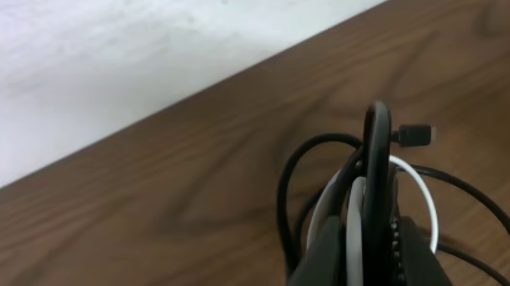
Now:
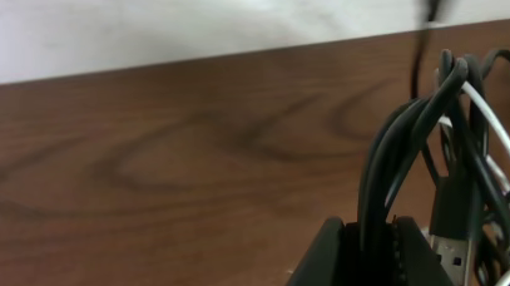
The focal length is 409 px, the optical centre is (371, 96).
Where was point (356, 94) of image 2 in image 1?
[297, 115]
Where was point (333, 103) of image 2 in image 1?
[271, 135]
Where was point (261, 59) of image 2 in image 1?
[174, 112]
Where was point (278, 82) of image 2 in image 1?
[199, 132]
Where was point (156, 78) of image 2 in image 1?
[50, 178]
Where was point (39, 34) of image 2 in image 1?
out of view
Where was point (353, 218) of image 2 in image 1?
hidden
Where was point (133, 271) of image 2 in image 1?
out of view
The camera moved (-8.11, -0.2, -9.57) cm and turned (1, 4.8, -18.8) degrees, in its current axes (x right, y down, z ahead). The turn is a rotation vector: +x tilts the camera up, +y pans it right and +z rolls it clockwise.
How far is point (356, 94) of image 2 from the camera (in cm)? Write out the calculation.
In image 1: (297, 115)
Lens distortion: small
With the camera's turn undone = (297, 115) rotated by (-1, -4.8, 18.8) degrees = (258, 91)
Shift in x = 258 - 356 = -98 px
Pixels from centre = 258 - 371 = -113 px
Depth = (focal length × move right - pixels from centre × move ahead) / shift = (409 × (-8.11) - (-113) × (-9.57)) / (-98) = (-3316.99 - 1081.41) / (-98) = -4398.4 / (-98) = 44.9 cm
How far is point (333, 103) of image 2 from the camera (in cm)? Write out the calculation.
In image 1: (271, 135)
Lens distortion: small
With the camera's turn undone = (271, 135) rotated by (-1, -4.8, 18.8) degrees = (226, 102)
Shift in x = 226 - 333 = -107 px
Pixels from centre = 226 - 371 = -145 px
Depth = (focal length × move right - pixels from centre × move ahead) / shift = (409 × (-8.11) - (-145) × (-9.57)) / (-107) = (-3316.99 - 1387.65) / (-107) = -4704.64 / (-107) = 44.0 cm
